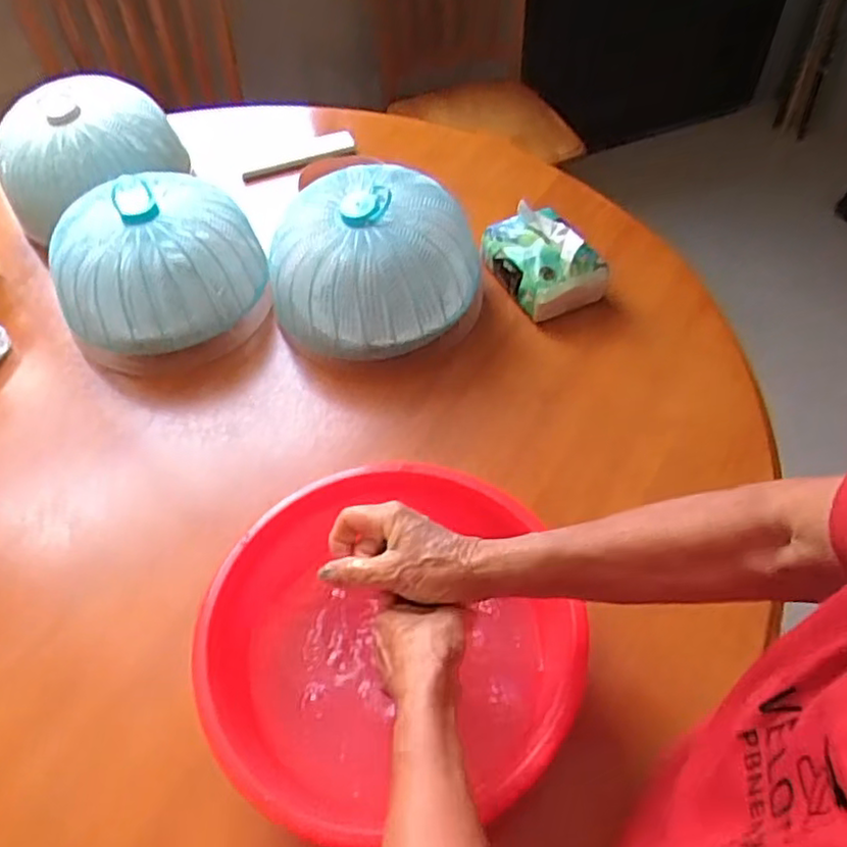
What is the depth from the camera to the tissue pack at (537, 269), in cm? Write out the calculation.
Opposite edges: (520, 200), (601, 299)
Actual size across the view ≈ 15.2 cm
Size in the image = √((601 − 520)² + (299 − 200)²) = 128 px
Focal length ≈ 710 px
Distance from the camera = focal length × actual size ÷ size in the image = 710 × 15.2 ÷ 128 = 84.3 cm
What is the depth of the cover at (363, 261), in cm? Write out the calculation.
Opposite edges: (268, 261), (482, 263)
Actual size across the view ≈ 24.1 cm
Size in the image = √((482 − 268)² + (263 − 261)²) = 214 px
Distance from the camera = focal length × actual size ÷ size in the image = 710 × 24.1 ÷ 214 = 80.0 cm
